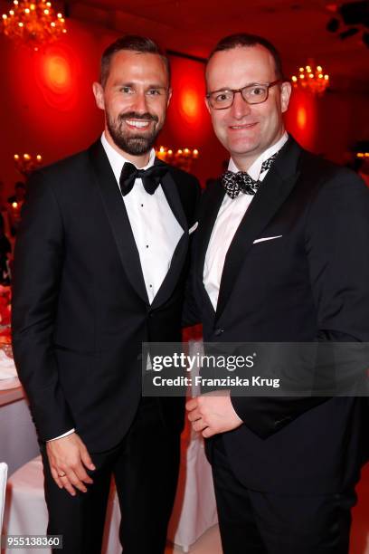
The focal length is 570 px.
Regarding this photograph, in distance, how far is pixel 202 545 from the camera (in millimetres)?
2949

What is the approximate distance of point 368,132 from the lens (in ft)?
70.0

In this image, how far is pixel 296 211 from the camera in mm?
1573

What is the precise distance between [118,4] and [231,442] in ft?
31.9

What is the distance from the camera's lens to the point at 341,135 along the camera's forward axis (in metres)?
20.2

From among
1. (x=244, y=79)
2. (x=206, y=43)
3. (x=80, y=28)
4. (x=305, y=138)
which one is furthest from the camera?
(x=305, y=138)

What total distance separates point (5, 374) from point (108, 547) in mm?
849

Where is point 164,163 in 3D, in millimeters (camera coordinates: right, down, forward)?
(-72, -401, 2021)

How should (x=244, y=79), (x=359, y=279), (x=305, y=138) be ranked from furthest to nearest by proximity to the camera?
1. (x=305, y=138)
2. (x=244, y=79)
3. (x=359, y=279)

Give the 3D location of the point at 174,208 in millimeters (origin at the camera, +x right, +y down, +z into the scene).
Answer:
(-37, -242, 2027)

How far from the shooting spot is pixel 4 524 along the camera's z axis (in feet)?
7.23

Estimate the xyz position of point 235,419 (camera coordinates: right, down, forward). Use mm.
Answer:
(140, 389, 1564)

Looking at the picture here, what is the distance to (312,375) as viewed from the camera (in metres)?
1.51

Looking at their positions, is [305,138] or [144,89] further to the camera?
[305,138]

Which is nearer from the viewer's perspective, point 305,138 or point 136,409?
point 136,409

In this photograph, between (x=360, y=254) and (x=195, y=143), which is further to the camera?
(x=195, y=143)

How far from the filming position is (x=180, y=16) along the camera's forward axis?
10570mm

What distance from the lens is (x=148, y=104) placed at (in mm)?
1882

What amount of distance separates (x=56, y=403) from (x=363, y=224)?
100 centimetres

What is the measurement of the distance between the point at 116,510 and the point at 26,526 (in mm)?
411

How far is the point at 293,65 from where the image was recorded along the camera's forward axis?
15062mm

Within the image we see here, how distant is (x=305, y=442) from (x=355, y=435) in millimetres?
153

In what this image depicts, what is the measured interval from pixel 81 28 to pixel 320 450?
10.5 m
